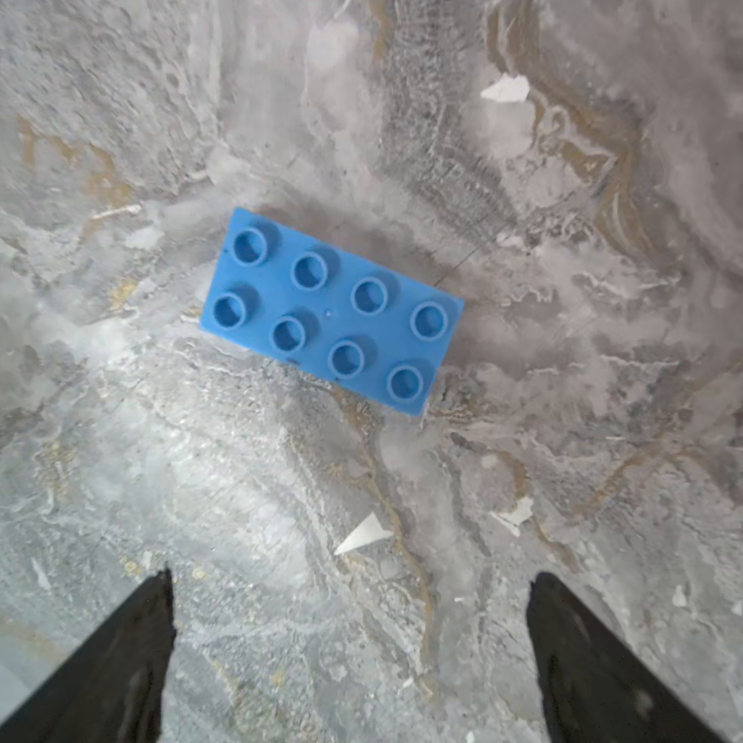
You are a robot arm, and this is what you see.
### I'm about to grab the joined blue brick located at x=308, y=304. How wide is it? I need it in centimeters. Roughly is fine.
3 cm, roughly.

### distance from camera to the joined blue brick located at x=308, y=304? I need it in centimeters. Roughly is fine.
The depth is 12 cm.

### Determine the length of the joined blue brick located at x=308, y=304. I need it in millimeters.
63 mm.

